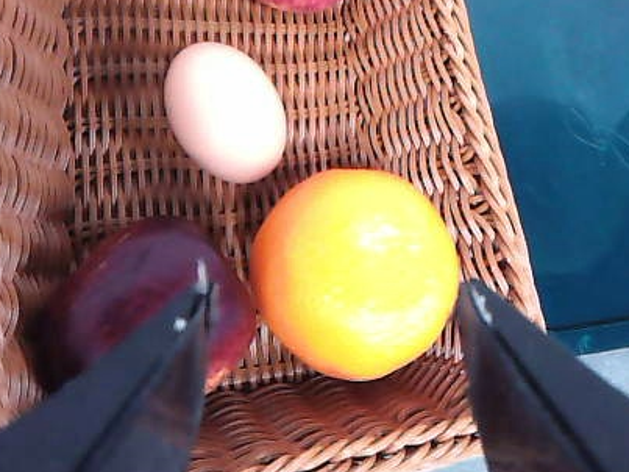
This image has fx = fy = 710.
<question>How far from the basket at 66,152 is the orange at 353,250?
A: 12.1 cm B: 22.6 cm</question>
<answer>A</answer>
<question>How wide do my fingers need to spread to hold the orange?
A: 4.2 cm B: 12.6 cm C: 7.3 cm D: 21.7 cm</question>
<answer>C</answer>
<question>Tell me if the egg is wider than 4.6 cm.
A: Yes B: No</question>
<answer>A</answer>
